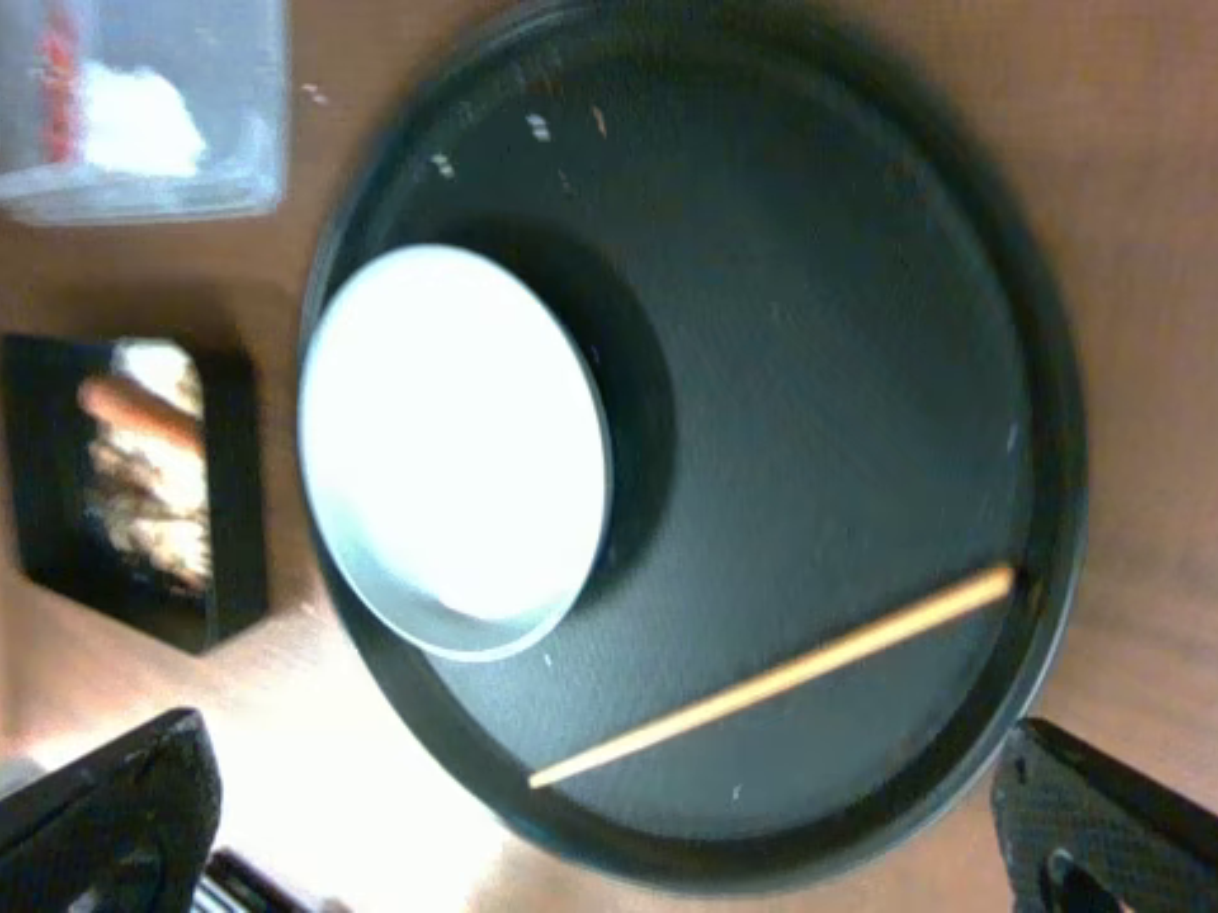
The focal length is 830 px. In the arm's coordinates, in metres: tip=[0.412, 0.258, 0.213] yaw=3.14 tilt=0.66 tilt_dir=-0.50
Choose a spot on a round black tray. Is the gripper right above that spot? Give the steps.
Round black tray: pixel (688, 155)
Where the gripper would land: (964, 489)
Error right in the picture ≈ -0.102 m
Error up in the picture ≈ 0.118 m
Picture right, in the arm's axes = (cos(yaw), sin(yaw)) = (cos(3.14), sin(3.14)) = (-1.000, 0.002)
Picture up, in the arm's axes = (-sin(yaw), cos(yaw)) = (-0.002, -1.000)
Move = error right × picture right + error up × picture up = -0.102 × (-1.000, 0.002) + 0.118 × (-0.002, -1.000) = (0.102, -0.118) m
Target = tip + move = (0.412, 0.258) + (0.102, -0.118) = (0.514, 0.140) m
Distance to move = √(0.102² + (-0.118)²) = 0.156 m
Lined up (within 0.02 m)? 0.156 ≥ 0.02, so no
